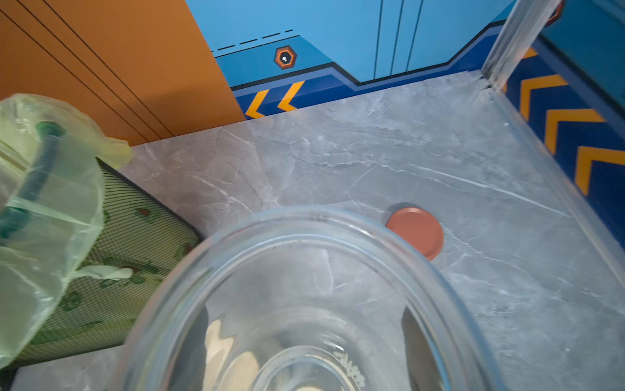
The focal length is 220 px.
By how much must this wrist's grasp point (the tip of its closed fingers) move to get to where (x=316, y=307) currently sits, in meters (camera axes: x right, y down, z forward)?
(0.005, 0.004, 0.016)

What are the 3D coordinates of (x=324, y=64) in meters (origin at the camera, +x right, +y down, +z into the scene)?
(0.039, -0.256, 0.474)

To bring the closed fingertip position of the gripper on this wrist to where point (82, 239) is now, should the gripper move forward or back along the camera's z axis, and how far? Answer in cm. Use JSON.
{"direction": "forward", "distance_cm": 7.6}

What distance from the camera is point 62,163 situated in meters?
0.18

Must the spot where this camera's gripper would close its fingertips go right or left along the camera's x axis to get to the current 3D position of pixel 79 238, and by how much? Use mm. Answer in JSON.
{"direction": "left", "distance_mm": 177}

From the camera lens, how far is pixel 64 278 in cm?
16.2

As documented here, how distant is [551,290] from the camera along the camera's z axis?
0.29 meters

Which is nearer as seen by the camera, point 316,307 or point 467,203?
point 316,307

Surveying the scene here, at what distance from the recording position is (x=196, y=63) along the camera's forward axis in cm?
44.5

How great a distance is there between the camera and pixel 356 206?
0.39 metres

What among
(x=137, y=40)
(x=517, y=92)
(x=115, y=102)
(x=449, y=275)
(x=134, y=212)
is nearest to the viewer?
(x=134, y=212)

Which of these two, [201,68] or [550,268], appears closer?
[550,268]

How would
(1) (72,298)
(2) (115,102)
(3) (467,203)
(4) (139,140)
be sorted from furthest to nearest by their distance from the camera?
1. (4) (139,140)
2. (2) (115,102)
3. (3) (467,203)
4. (1) (72,298)

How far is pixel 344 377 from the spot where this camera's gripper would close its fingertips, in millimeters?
45

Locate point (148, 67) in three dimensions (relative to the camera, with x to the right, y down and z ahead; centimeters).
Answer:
(-31.8, -23.1, 44.2)

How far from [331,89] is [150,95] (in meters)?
0.41

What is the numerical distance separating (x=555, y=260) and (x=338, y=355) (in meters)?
0.39

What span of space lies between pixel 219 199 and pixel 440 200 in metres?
0.42

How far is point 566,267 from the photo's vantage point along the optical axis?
0.30 meters

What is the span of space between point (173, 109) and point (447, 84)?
63.2cm

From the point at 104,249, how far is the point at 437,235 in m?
0.42

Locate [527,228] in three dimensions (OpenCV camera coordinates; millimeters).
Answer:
(336, 53, 331)

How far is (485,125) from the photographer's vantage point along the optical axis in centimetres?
42.1

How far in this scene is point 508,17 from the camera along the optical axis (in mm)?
422

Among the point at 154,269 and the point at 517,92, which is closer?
the point at 154,269

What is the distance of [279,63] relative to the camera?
0.47m

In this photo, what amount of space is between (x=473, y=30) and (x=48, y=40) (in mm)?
801
